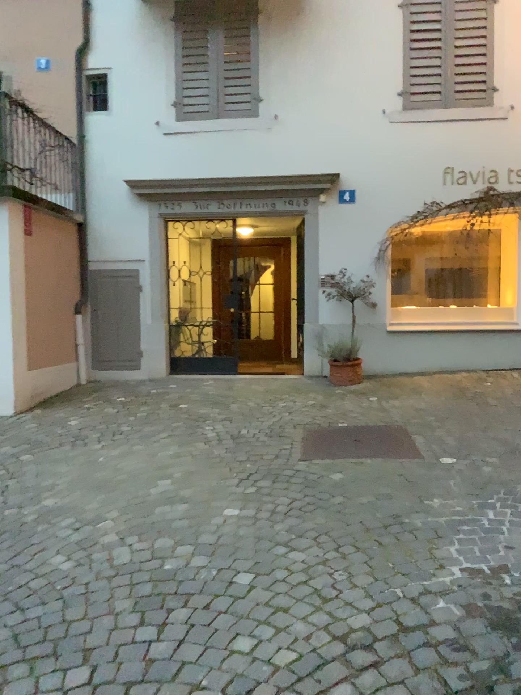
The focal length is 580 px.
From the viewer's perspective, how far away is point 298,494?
11.2 ft

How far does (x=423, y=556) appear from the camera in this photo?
100.0 inches

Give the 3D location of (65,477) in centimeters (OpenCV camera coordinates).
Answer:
(-131, 93, 390)

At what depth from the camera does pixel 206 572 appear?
259cm

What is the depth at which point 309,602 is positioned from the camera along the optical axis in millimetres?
2277

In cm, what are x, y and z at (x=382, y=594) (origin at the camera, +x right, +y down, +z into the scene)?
(48, 100, 227)

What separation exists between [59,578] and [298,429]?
2423 millimetres

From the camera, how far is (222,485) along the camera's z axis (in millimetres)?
3625

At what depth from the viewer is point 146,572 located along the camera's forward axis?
2.64 metres

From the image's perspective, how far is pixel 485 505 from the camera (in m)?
3.02

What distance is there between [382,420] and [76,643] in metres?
3.12

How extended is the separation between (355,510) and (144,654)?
1409mm

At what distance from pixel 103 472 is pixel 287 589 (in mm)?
1978

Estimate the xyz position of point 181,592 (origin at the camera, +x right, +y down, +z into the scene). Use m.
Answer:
(-0.33, 1.07, 2.46)

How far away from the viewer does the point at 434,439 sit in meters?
4.18

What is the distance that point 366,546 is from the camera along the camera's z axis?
106 inches
